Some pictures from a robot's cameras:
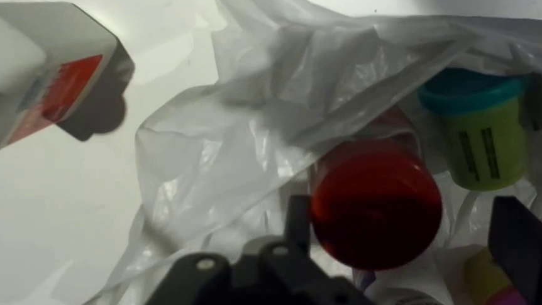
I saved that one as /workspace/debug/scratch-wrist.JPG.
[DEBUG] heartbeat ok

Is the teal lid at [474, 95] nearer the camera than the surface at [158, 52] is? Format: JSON {"answer": true}
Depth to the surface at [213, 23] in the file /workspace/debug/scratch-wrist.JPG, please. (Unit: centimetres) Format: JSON {"answer_cm": 24.2}
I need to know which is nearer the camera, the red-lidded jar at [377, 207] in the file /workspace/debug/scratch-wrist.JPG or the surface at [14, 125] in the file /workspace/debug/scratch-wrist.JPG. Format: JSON {"answer": "red-lidded jar at [377, 207] in the file /workspace/debug/scratch-wrist.JPG"}
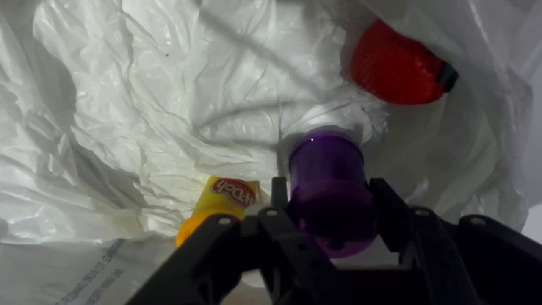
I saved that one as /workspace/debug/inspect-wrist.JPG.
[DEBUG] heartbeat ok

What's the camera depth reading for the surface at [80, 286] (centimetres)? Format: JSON {"answer_cm": 19.3}
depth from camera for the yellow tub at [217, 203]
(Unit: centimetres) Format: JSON {"answer_cm": 20.1}
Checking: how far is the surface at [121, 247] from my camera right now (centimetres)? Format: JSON {"answer_cm": 22.7}
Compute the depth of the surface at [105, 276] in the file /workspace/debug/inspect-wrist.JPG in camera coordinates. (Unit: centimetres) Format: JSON {"answer_cm": 20.4}
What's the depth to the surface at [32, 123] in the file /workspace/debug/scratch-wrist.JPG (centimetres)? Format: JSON {"answer_cm": 21.9}
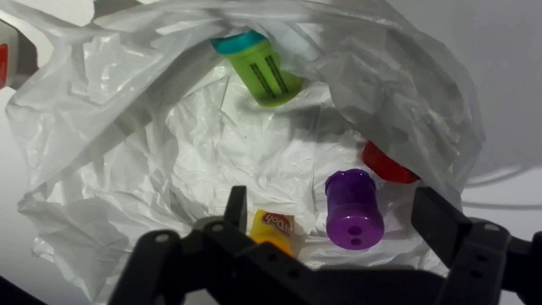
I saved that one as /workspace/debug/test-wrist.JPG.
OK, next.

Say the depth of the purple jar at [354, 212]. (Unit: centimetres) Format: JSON {"answer_cm": 24.4}
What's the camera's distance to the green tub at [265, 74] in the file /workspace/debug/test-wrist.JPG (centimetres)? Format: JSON {"answer_cm": 19.7}
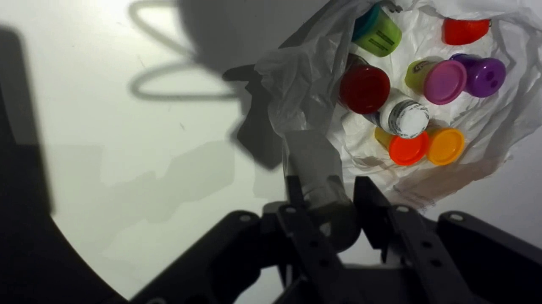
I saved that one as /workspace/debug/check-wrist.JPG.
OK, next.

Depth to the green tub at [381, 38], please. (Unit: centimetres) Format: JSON {"answer_cm": 33.5}
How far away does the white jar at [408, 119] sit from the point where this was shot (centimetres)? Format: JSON {"answer_cm": 33.2}
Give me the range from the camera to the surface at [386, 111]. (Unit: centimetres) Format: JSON {"answer_cm": 34.6}
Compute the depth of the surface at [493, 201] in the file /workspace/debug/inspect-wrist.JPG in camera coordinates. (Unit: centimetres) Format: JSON {"answer_cm": 13.6}
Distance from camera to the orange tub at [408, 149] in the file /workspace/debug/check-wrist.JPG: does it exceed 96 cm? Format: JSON {"answer": false}
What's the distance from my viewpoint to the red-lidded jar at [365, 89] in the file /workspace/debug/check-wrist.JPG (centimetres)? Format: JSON {"answer_cm": 28.0}
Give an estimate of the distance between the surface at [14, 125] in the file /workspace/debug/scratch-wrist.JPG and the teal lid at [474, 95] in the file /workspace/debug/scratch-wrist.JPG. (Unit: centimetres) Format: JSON {"answer_cm": 19.3}
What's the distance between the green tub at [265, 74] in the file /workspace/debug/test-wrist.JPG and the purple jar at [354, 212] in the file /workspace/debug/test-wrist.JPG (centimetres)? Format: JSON {"answer_cm": 12.7}
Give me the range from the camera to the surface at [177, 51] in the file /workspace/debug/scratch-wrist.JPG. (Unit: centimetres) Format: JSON {"answer_cm": 24.9}
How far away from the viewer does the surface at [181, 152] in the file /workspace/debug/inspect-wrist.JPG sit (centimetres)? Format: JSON {"answer_cm": 21.4}
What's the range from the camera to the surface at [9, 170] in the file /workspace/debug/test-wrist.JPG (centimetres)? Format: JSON {"answer_cm": 34.9}
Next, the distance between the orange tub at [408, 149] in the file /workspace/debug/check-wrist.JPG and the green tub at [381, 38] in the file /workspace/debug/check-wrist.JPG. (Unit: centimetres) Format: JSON {"answer_cm": 13.9}
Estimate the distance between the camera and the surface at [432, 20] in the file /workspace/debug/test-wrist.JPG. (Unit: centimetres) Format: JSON {"answer_cm": 20.5}
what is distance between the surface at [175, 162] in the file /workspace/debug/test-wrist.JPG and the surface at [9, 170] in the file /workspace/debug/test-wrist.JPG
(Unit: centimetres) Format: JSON {"answer_cm": 20.6}
